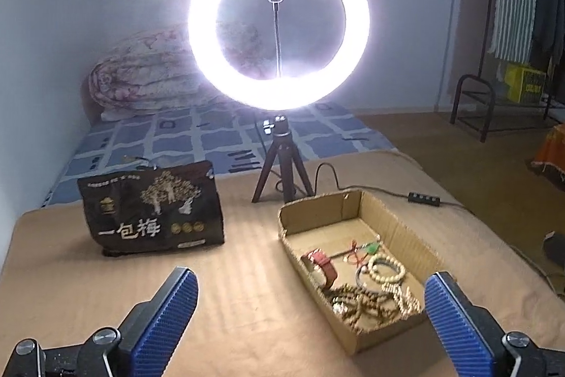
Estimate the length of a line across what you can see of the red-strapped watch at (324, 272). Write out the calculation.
Actual span ≈ 5.4 cm
Endpoints: (310, 251), (332, 284)
Apparent span = √((332 - 310)² + (284 - 251)²) = 40 px
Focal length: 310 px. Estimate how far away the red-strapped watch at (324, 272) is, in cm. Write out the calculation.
Distance from the camera = focal length × actual span / apparent span = 310 × 5.4 / 40 = 41.9 cm
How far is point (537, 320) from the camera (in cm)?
36.1
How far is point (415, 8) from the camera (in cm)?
170.6
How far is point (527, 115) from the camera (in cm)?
235.2
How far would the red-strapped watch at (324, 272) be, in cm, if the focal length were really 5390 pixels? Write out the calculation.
Distance from the camera = focal length × actual span / apparent span = 5390 × 5.4 / 40 = 727.7 cm
